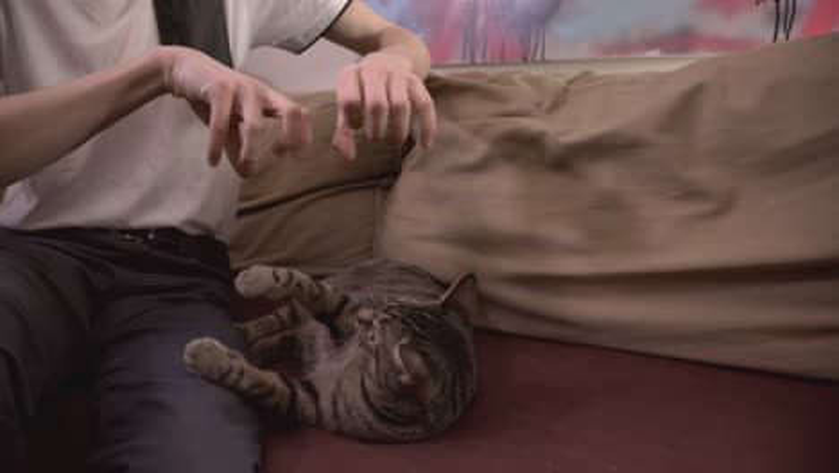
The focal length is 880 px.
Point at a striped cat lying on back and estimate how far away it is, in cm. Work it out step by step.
Position in the image: (354, 350)
Endpoints: (189, 346), (472, 353)
Apparent span = sqrt((472 - 189)^2 + (353 - 346)^2) = 283 px
Real span: about 36.0 cm
Distance from the camera = focal length * real span / apparent span = 880 * 36.0 / 283 = 111.9 cm
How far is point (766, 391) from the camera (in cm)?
113.9
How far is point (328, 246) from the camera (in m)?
1.486
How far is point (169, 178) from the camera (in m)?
1.209
